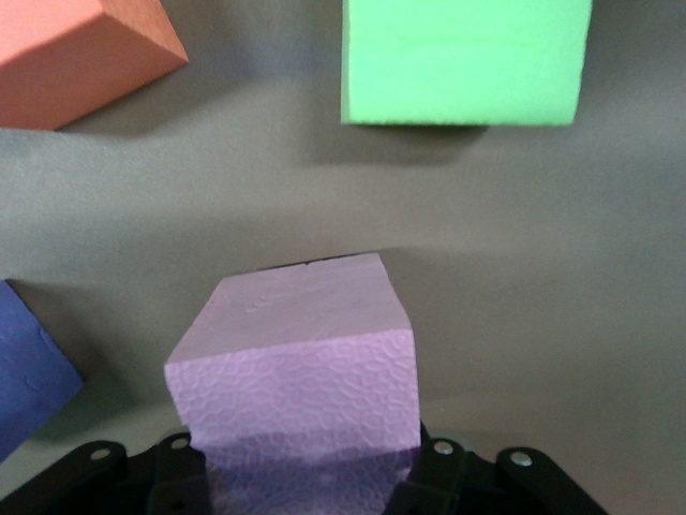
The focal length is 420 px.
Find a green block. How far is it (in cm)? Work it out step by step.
Location: (427, 61)
Endpoints: (343, 62), (582, 62)
Size in pixels = 582 - 343 = 239 px
Real size ≈ 5.7 cm
Depth = focal length * real size / size in pixels = 420 * 5.7 / 239 = 10.0 cm
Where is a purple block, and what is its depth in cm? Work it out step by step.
Location: (292, 372)
Endpoints: (180, 414), (416, 376)
Size in pixels = sqrt((416 - 180)^2 + (414 - 376)^2) = 239 px
Real size ≈ 5.7 cm
Depth = focal length * real size / size in pixels = 420 * 5.7 / 239 = 10.0 cm
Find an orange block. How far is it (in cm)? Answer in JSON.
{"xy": [75, 56], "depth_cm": 11.2}
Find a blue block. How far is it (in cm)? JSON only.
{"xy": [39, 380], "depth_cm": 16.9}
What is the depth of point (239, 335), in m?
0.103
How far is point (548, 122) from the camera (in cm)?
10.5
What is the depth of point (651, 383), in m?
0.194
